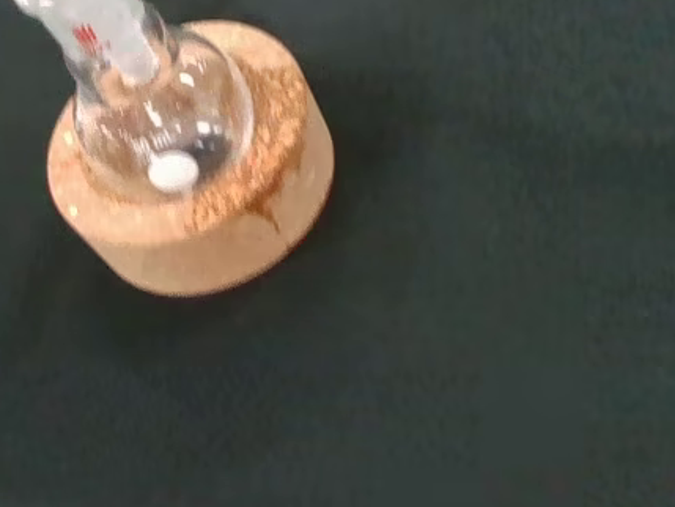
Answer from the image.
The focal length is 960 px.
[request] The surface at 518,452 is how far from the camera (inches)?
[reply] 8.9 inches
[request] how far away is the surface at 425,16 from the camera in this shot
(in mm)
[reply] 305 millimetres
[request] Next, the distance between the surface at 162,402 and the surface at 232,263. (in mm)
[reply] 42 millimetres
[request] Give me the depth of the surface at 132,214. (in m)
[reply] 0.255 metres
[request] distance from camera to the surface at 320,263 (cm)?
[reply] 26.8 centimetres
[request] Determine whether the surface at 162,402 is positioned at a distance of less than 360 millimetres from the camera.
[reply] Yep
